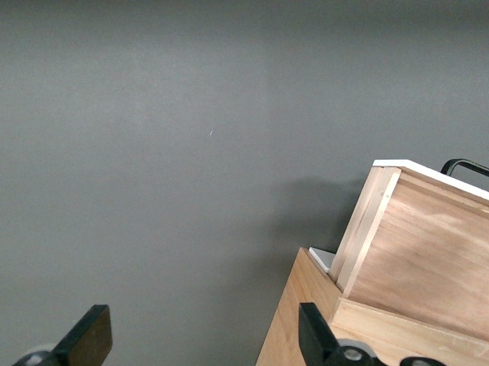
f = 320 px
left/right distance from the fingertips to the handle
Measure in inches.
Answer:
right by 12.9 inches
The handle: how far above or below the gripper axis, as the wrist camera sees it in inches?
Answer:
up by 3.6 inches
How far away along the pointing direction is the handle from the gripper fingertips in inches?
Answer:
10.4 inches
